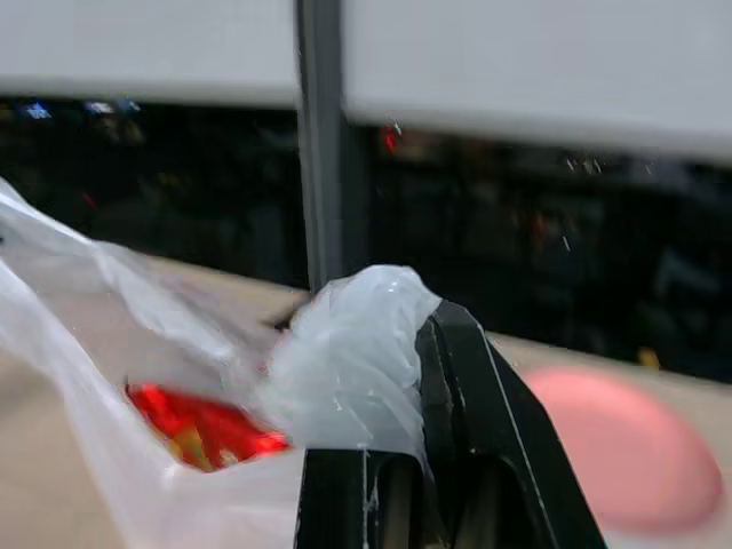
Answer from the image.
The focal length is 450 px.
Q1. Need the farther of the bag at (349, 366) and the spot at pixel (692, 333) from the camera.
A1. the spot at pixel (692, 333)

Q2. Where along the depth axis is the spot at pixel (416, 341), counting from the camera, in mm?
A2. The depth is 76 mm.

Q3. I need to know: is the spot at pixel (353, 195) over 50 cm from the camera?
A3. Yes.

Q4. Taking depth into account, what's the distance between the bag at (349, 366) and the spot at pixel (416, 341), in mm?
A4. Just about 12 mm.

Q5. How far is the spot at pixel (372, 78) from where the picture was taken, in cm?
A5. Looks like 75.1 cm.

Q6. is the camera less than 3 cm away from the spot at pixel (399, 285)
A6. No.

